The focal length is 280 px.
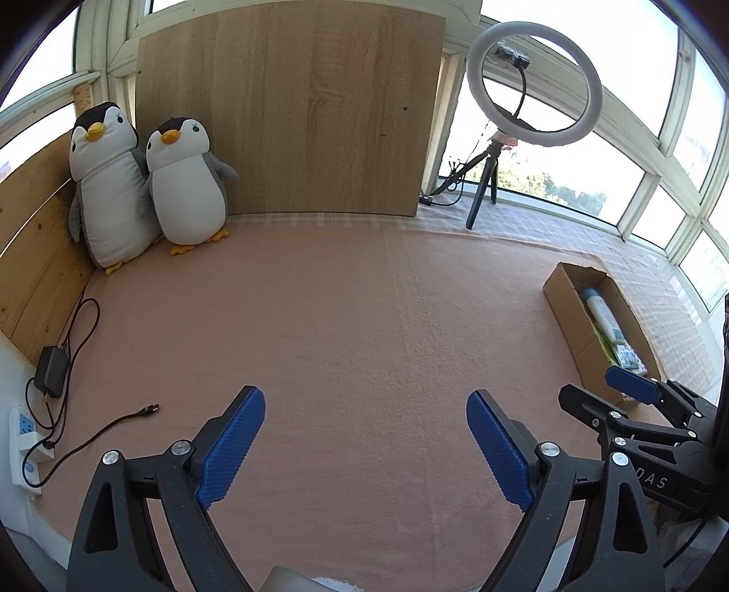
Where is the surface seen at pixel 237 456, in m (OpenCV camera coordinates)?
(-0.045, 0.050, 0.081)

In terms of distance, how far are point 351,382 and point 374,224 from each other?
0.999 feet

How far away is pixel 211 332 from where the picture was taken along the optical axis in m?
0.31

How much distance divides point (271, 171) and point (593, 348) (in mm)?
590

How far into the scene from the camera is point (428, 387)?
302 mm

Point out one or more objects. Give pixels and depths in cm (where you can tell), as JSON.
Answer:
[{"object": "wooden panel", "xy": [291, 109], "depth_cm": 36.5}, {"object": "charger", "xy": [49, 371]}, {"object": "black cable", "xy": [90, 437]}, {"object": "ring light", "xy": [533, 82]}]

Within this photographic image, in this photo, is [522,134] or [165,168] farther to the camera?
[522,134]

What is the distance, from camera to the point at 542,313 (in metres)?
0.40

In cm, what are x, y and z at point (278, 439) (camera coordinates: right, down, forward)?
(-8.7, 12.6, 24.5)

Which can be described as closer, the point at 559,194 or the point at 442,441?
the point at 442,441

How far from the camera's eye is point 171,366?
0.888ft

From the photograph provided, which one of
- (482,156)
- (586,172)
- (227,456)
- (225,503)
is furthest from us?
(586,172)

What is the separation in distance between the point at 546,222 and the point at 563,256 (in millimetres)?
167

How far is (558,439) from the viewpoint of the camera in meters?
0.27

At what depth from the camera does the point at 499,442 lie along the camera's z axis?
0.262ft

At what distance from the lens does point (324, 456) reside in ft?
0.79

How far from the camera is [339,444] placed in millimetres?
251

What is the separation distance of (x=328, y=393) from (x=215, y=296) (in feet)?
0.68
